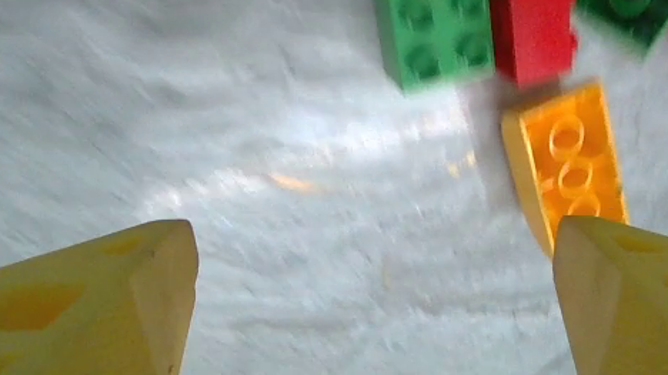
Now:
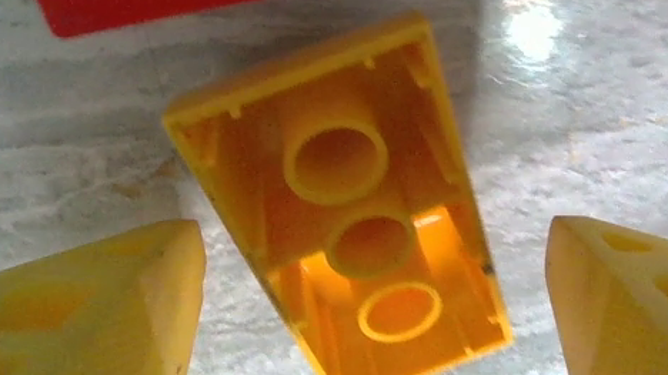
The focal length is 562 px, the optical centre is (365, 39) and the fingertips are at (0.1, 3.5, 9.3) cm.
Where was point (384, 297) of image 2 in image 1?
[577, 204]
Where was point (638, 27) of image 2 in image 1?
[665, 87]
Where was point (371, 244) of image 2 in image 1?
[574, 178]
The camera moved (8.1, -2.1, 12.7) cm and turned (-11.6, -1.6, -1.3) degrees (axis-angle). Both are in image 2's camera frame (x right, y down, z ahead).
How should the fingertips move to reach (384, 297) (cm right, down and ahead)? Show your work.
In image 1: (577, 204)
Lens distortion: small
Corrected for the turn = (577, 204) rotated by (11.6, 1.6, 1.3) degrees = (584, 92)
Disparity in y = 92 - 297 = -205 px
Pixels from centre = 92 - 39 = 53 px
Depth = (focal length · move down - pixels from centre · move ahead) / disparity = (562 · (-2.1) - 53 · 12.7) / (-205) = (-1180.2 - 673.1) / (-205) = -1853.3 / (-205) = 9.0 cm
Right of the camera = (x - centre x) · depth / focal length = (384 - 365) · 9.0 / 562 = 0.3 cm
Down from the camera = (y - centre y) · depth / focal length = (297 - 39) · 9.0 / 562 = 4.1 cm
Offset = (right, down, depth) - fingertips = (0.3, 4.1, 9.0) - (0.1, 3.5, 9.3) = (0.2, 0.6, -0.3) cm
Would closing now pinch that exact spot? yes
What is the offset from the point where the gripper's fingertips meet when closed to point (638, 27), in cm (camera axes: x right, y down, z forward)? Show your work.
In image 1: (665, 87)
Lens distortion: small
Corrected for the turn = (665, 87) rotated by (11.6, 1.6, 1.3) degrees = (686, -20)
Disparity in x = 686 - 638 = 48 px
Pixels from centre = 686 - 365 = 321 px
Depth = (focal length · move right - pixels from centre · move ahead) / disparity = (562 · 8.1 - 321 · 12.7) / 48 = (4552.2 - 4076.7) / 48 = 475.5 / 48 = 9.9 cm
Right of the camera = (x - centre x) · depth / focal length = (638 - 365) · 9.9 / 562 = 4.8 cm
Down from the camera = (y - centre y) · depth / focal length = (27 - 39) · 9.9 / 562 = -0.2 cm
Offset = (right, down, depth) - fingertips = (4.8, -0.2, 9.9) - (0.1, 3.5, 9.3) = (4.7, -3.7, 0.6) cm
Would closing now pinch that exact spot? no
